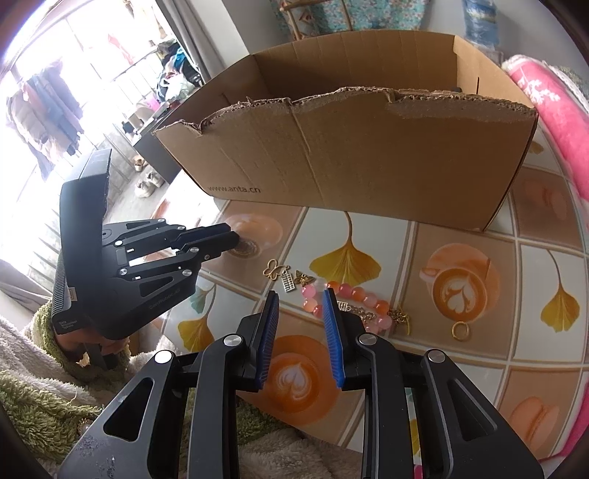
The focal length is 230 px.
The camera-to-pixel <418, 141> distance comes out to 10.2cm.
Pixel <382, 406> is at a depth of 4.8cm.
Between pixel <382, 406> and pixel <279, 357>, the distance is 11.2cm.
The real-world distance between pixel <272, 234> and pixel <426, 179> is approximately 13.7cm.
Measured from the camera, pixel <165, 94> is 112.4cm away.
